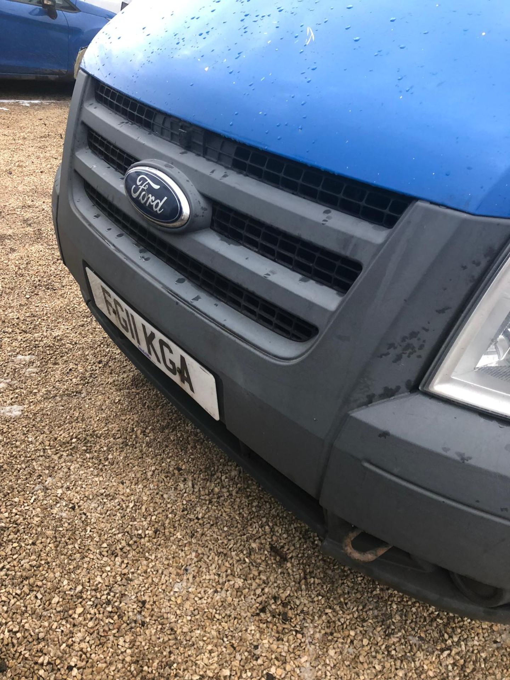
Find the depth of the ford oval badge at (156, 196). Measure in m. Round it. Just the number.
Answer:
1.3
Is the black mesh grille at (261, 162) farther from the camera than the white license plate at (157, 347), or is it the other way around?
Answer:
white license plate
What's the z-distance of the tow hook at (360, 553) from the camera, in m? Round it. Just the number.
Answer:
1.3
So how far is the tow hook at (360, 553) from the black mesh grille at (261, 162), in m? Round it. Just the number.
Answer:
0.7
Depth reading at the point at (135, 275), in m? Round it. Just the number.
Answer:
1.4
